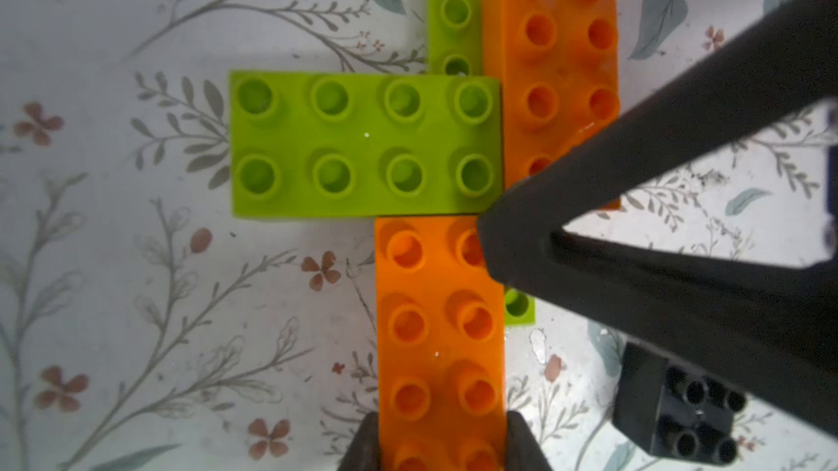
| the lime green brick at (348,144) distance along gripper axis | 2.1 centimeters |
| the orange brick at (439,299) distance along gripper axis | 0.5 centimeters |
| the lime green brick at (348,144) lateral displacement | left by 2.5 centimeters |
